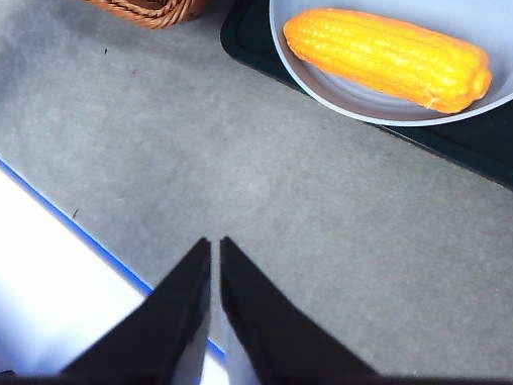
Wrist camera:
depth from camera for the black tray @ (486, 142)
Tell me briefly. The distance from the camera to the black tray @ (486, 142) is 281mm.
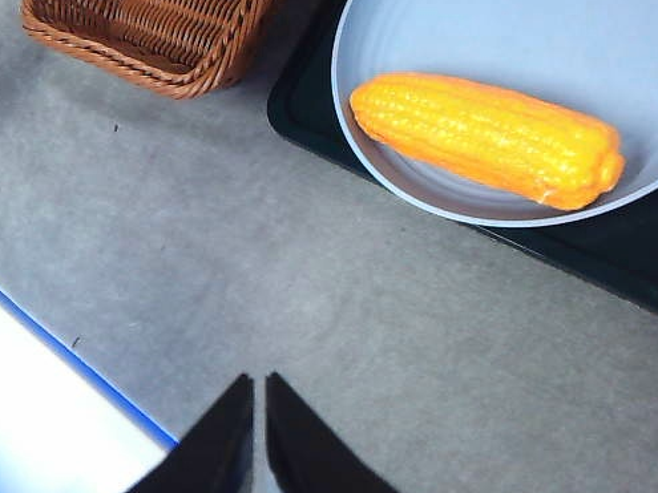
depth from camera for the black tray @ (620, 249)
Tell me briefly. The distance from the camera to the black tray @ (620, 249) is 280mm.
